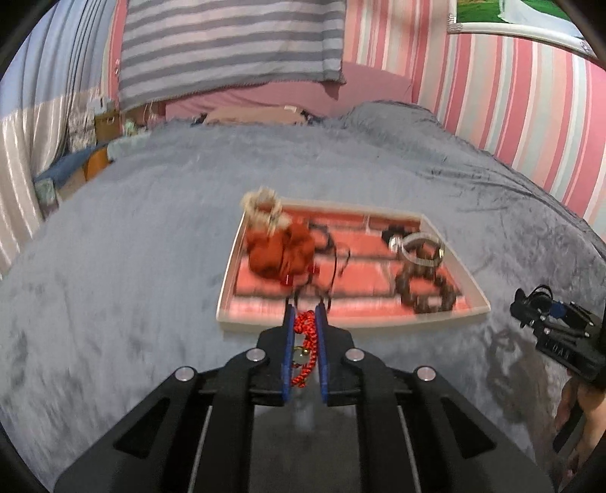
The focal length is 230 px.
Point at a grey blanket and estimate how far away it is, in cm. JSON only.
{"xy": [108, 302], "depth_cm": 21.2}
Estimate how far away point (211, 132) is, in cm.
96.1
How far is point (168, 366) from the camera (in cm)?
17.3
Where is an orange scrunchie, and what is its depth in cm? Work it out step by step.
Location: (278, 255)
Endpoints: (248, 257), (314, 247)
Size in the image = √((314 - 248)² + (257 - 247)²) = 67 px
Actual size ≈ 8.1 cm
Distance = focal length × actual size / size in the image = 230 × 8.1 / 67 = 27.8 cm
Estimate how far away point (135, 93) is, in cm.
111.2
